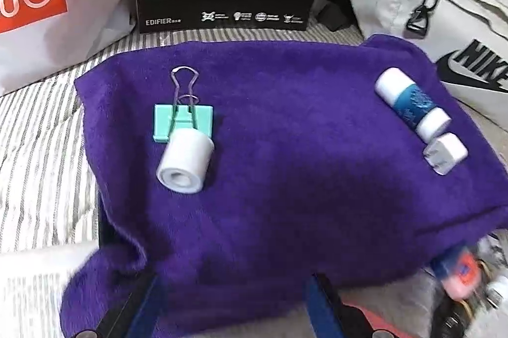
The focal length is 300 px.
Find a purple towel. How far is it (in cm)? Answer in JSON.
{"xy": [319, 178], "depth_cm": 21.0}
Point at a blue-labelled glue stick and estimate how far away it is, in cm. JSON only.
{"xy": [429, 120], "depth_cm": 22.3}
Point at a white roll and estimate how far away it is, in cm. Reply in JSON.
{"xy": [183, 167], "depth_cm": 17.4}
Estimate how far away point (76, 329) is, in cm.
12.3
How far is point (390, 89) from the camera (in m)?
0.247
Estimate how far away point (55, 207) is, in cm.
18.6
